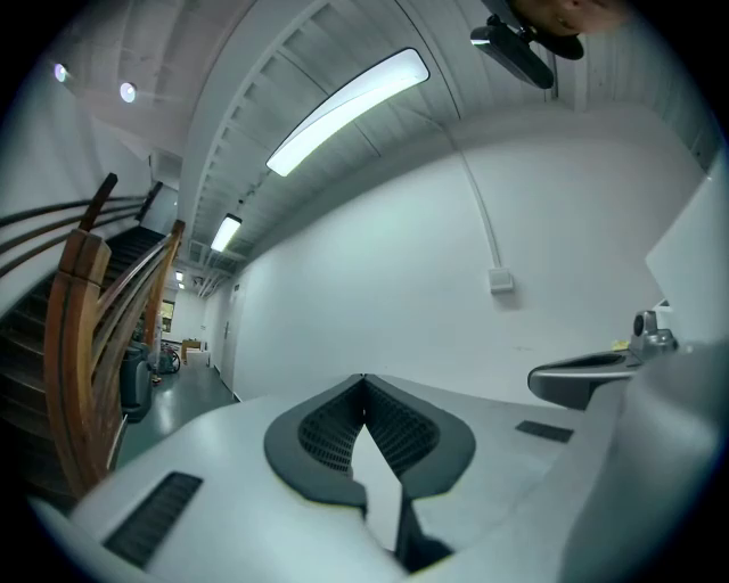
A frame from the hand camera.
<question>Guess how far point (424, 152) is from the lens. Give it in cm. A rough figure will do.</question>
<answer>101 cm, roughly.</answer>
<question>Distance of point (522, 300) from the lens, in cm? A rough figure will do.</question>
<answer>It's about 53 cm away.</answer>
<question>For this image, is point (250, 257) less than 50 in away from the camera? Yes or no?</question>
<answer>no</answer>
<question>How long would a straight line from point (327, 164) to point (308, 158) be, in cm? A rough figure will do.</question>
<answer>Approximately 19 cm.</answer>
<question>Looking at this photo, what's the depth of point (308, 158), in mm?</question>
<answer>I'd estimate 1338 mm.</answer>
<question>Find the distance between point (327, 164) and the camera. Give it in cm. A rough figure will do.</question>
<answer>Somewhere near 141 cm.</answer>
